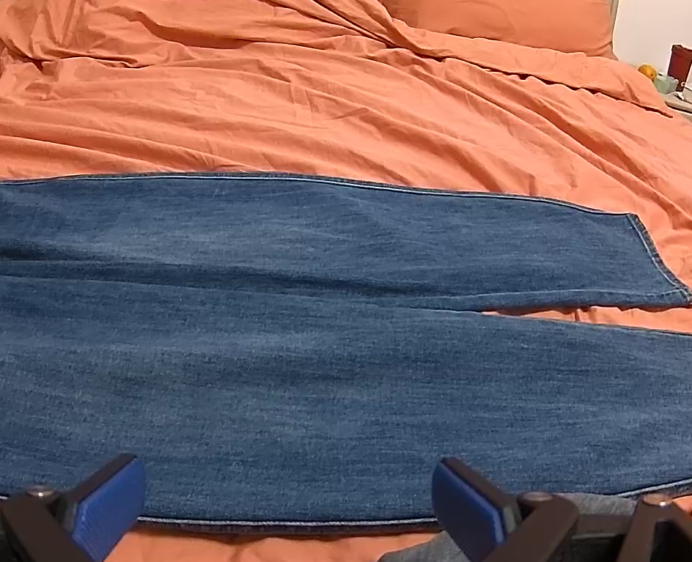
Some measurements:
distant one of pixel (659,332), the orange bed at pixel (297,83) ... the orange bed at pixel (297,83)
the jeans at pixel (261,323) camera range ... 41.1 cm
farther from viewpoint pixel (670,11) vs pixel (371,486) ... pixel (670,11)
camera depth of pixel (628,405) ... 38.5 cm
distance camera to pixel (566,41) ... 116.9 cm
